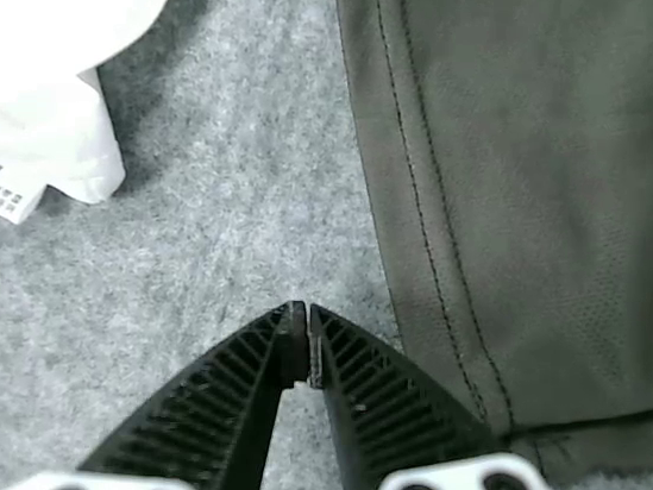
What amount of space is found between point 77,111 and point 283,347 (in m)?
0.07

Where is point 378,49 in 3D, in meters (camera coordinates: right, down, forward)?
(0.014, -0.053, 0.145)

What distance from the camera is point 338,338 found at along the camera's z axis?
0.11m

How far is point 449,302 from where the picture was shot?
0.14 metres

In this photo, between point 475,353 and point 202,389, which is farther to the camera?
point 475,353

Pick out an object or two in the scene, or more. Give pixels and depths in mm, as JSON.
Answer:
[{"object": "olive shirt", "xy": [531, 164], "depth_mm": 138}]

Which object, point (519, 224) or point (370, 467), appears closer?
point (370, 467)

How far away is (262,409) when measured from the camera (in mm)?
102

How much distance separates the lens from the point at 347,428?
3.54 inches

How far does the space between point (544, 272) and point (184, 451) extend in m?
0.10

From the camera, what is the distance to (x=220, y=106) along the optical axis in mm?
150

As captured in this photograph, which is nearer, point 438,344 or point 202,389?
point 202,389

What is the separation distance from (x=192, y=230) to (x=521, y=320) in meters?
0.09

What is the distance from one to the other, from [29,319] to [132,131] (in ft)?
0.20

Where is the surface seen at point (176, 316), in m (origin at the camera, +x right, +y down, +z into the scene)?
(-0.041, 0.020, 0.148)

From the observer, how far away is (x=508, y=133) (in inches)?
5.48

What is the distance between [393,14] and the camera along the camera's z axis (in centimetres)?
14.5

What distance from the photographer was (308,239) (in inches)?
5.67
